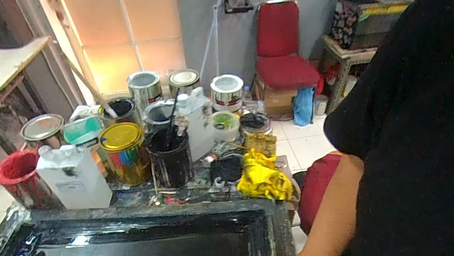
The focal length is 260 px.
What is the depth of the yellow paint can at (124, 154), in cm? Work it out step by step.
Endpoints: (114, 124), (141, 183)
True span ≈ 17.5 cm
Span in the image = √((141 - 114)² + (183 - 124)²) = 65 px
Depth = focal length × true span / span in the image = 260 × 17.5 / 65 = 70.0 cm
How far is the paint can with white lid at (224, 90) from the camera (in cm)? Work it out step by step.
Endpoints: (230, 74), (230, 111)
True span ≈ 12.9 cm
Span in the image = 111 - 74 = 37 px
Depth = focal length × true span / span in the image = 260 × 12.9 / 37 = 90.6 cm
